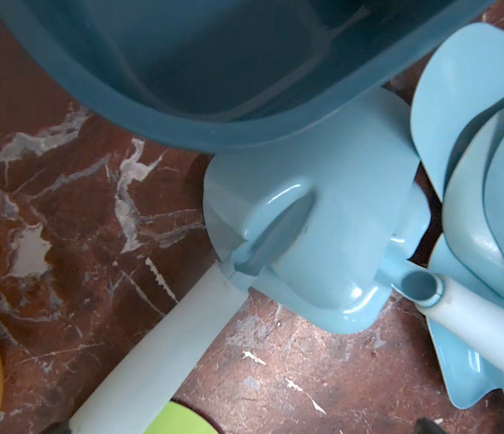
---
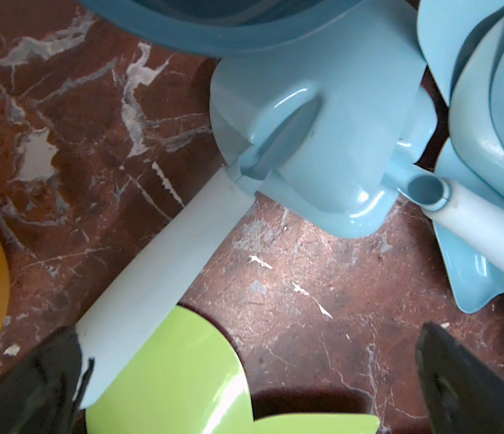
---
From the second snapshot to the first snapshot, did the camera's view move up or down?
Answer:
up
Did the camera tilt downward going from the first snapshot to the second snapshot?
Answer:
yes
